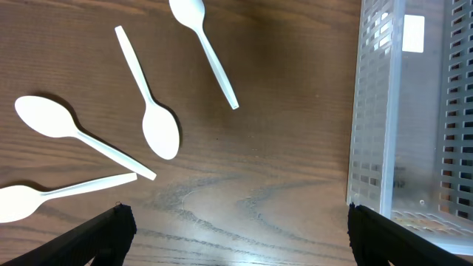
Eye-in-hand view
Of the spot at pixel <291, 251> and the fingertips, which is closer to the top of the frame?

the fingertips

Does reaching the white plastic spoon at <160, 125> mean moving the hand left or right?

left

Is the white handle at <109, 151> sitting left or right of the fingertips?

left

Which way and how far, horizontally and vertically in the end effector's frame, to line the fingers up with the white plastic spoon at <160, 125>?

3.6 inches to the left, 1.6 inches down

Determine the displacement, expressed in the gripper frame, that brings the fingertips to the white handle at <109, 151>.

5.9 inches to the left, 2.7 inches down, 6.6 inches forward

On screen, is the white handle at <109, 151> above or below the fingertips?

above

